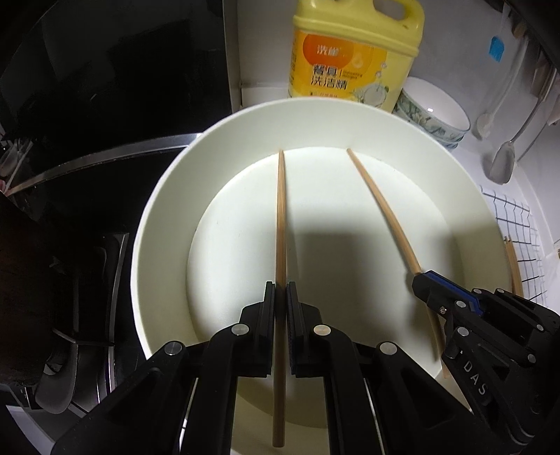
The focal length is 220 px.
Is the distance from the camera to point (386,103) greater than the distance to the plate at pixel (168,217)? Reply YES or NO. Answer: YES.
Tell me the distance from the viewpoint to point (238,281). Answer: 15.3 cm.
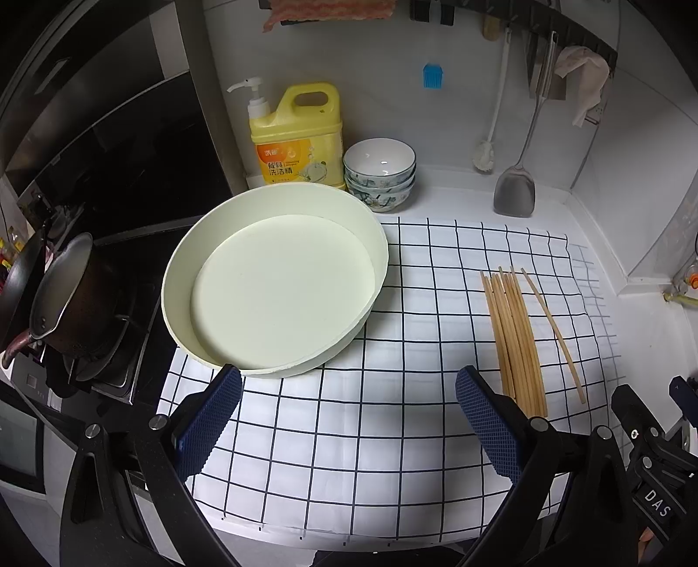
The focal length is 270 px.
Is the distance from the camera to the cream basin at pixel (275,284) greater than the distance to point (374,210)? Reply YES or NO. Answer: NO.
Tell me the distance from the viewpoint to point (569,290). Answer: 34.3 cm.
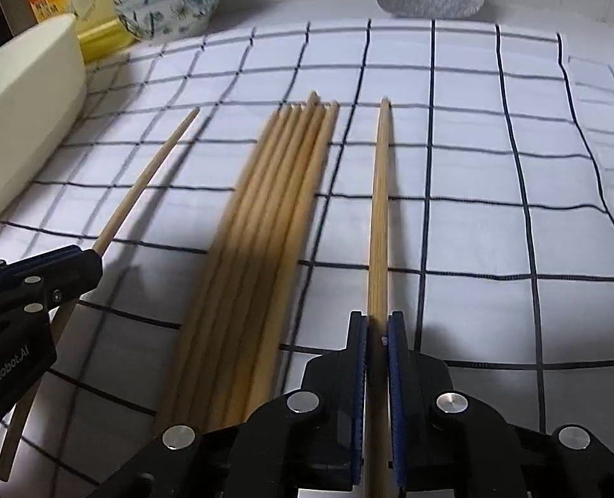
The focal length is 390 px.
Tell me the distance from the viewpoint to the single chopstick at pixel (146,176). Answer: 21.2 cm.
